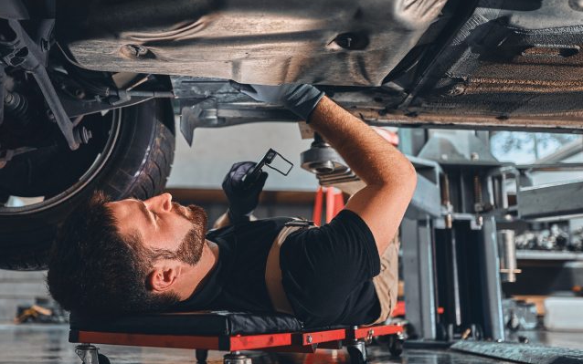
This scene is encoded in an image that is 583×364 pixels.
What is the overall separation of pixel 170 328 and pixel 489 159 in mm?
1886

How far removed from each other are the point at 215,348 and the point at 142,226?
1.08ft

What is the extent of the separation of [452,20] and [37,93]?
1119 mm

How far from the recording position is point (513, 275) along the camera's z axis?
2.60 m

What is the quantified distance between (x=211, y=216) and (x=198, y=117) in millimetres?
4726

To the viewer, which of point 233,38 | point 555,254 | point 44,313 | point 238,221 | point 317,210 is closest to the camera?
point 233,38

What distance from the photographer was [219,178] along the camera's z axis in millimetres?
5998

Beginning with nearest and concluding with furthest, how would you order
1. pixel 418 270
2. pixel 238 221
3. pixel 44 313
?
1. pixel 238 221
2. pixel 418 270
3. pixel 44 313

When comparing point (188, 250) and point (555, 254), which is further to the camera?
point (555, 254)

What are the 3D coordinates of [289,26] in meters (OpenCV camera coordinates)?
(0.00, -0.25, 0.87)

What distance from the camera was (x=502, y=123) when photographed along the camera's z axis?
5.21 ft

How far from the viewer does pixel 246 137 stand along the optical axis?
248 inches

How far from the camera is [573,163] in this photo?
80.0 inches

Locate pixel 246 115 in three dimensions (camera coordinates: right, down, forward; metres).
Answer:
(-0.14, -0.20, 1.64)

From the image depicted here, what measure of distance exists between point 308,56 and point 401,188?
1.18 ft

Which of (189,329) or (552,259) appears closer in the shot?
(189,329)

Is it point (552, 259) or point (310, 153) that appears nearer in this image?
point (310, 153)

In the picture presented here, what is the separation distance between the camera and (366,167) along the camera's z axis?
1175mm

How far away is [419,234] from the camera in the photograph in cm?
242

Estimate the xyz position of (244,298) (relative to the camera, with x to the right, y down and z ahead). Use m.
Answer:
(-0.11, 0.27, 1.24)

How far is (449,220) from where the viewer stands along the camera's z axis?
2.37 meters

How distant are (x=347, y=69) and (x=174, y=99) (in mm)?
794

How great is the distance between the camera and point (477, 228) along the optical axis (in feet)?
8.08
